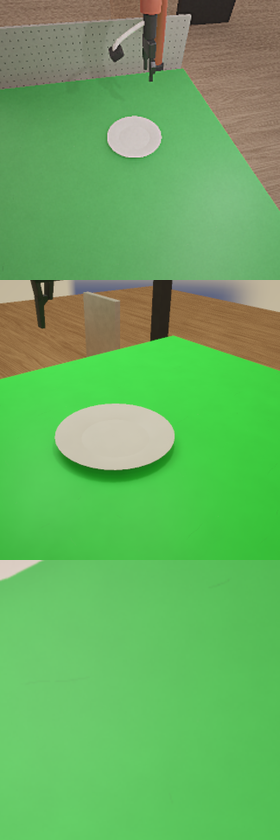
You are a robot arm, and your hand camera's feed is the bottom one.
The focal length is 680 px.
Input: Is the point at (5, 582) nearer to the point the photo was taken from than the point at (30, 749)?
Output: Yes
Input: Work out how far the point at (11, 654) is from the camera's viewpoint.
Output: Approximately 35.9 cm
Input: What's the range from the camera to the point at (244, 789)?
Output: Approximately 41.0 cm
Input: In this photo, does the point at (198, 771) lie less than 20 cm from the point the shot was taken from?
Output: No
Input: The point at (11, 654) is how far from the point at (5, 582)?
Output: Approximately 4.2 cm
